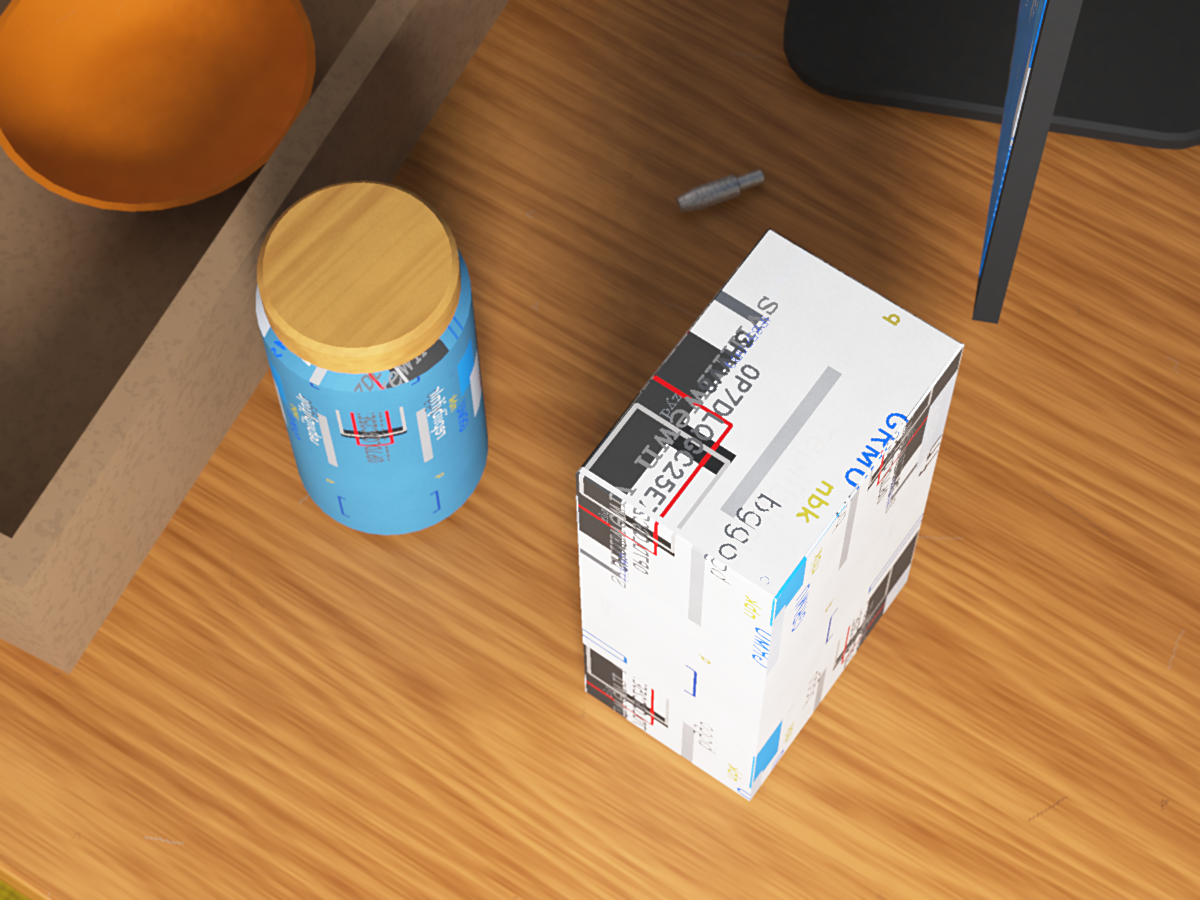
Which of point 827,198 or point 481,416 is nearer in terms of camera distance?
point 481,416

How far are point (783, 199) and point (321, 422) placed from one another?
22.1 centimetres

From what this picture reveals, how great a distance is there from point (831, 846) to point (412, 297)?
0.229m

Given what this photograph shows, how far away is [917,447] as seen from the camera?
0.775m

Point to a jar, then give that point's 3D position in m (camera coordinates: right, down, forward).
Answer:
(374, 355), at (-0.068, -0.028, 0.795)

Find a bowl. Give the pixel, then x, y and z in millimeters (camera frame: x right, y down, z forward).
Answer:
[150, 94], at (-167, -132, 984)

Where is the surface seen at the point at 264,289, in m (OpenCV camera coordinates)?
(-0.102, -0.049, 0.803)

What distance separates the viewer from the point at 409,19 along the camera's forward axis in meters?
0.920

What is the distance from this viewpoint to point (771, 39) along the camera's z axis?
1.000 metres

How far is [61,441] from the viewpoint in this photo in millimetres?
927

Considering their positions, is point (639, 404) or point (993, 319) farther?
point (993, 319)

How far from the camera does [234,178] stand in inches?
37.08

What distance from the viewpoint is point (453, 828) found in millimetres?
868

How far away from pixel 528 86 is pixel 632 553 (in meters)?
0.293

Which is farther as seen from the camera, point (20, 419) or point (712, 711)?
point (20, 419)

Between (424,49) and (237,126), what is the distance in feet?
0.266

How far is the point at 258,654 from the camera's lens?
0.895 metres

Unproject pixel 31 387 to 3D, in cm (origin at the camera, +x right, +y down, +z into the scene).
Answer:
(-20.1, -2.2, 93.7)

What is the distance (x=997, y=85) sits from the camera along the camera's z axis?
0.978m
